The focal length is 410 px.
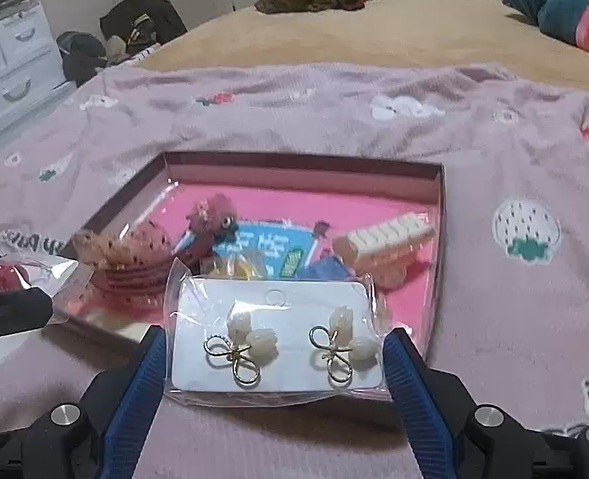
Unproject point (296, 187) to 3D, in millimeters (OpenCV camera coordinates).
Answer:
(2, -52, 402)

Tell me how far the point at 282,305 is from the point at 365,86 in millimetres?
501

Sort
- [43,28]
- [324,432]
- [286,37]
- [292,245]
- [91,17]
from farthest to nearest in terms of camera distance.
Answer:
[91,17], [43,28], [286,37], [292,245], [324,432]

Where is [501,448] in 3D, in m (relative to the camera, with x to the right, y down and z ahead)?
(0.040, 0.040, 0.063)

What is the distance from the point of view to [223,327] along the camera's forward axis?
124 mm

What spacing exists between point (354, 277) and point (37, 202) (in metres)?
0.424

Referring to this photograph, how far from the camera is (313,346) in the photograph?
4.78 inches

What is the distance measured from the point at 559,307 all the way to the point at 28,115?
5.647 feet

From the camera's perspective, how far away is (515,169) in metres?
0.359

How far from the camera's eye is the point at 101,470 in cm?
6.0

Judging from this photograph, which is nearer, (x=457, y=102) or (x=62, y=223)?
(x=62, y=223)

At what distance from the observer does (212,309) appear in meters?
0.127

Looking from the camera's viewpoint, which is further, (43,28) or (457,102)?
(43,28)

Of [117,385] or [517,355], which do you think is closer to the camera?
[117,385]

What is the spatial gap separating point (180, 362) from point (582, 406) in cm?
22.8

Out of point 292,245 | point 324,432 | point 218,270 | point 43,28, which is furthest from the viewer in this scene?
point 43,28

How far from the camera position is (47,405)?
0.781ft

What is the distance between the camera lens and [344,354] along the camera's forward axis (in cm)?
12.1

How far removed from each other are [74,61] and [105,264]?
5.381ft

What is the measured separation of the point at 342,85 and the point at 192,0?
287.9cm

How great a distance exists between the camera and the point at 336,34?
0.913 m

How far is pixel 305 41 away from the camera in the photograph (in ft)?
2.911

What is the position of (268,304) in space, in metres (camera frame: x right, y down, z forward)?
(-0.008, 0.021, 0.130)
